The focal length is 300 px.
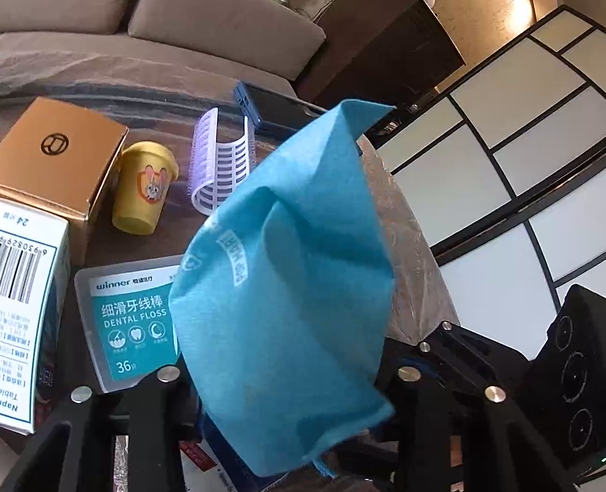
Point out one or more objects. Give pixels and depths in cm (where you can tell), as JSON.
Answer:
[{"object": "blue non-woven bag", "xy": [290, 271], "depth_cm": 6.4}, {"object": "yellow cup", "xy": [144, 188], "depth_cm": 12.8}, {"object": "brown sofa", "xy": [95, 4]}, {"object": "gold box", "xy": [52, 159], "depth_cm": 8.2}, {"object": "dental floss box", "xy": [129, 319], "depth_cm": 10.1}]

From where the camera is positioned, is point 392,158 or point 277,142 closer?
point 277,142

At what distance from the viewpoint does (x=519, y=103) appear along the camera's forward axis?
765 mm

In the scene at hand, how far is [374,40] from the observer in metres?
1.210

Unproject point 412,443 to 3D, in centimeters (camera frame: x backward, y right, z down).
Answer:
(-5.2, 2.5, 4.3)

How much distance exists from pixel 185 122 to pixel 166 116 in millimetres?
16

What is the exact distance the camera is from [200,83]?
0.786 feet

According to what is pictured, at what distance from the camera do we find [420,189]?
3.544ft

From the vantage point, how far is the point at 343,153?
0.066 meters

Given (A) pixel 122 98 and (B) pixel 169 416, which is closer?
(B) pixel 169 416

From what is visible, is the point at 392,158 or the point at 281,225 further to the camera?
the point at 392,158

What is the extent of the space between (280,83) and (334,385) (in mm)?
1559

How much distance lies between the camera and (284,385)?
0.061 metres

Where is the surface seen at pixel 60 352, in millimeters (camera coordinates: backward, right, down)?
(-91, -104, 46)

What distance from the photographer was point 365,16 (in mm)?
1196

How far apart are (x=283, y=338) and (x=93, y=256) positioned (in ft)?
0.383

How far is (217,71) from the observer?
1.053 m

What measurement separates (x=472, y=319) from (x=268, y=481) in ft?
2.868
